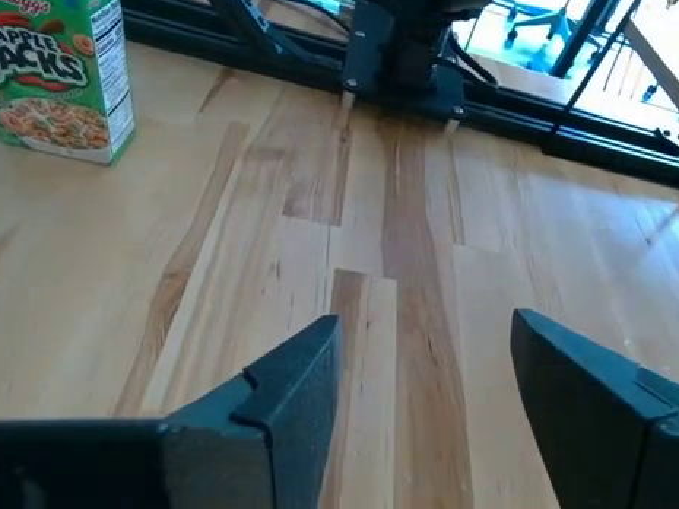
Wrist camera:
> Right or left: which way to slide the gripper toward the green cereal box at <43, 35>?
left
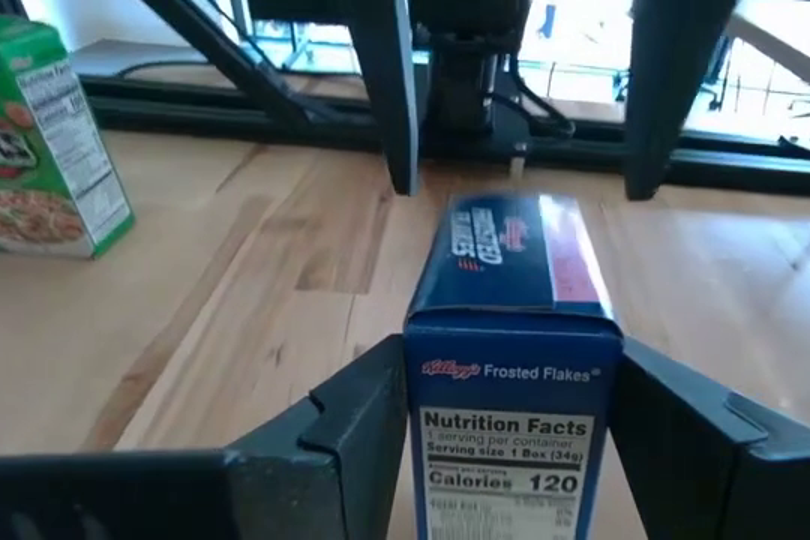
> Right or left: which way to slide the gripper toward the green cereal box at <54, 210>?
left
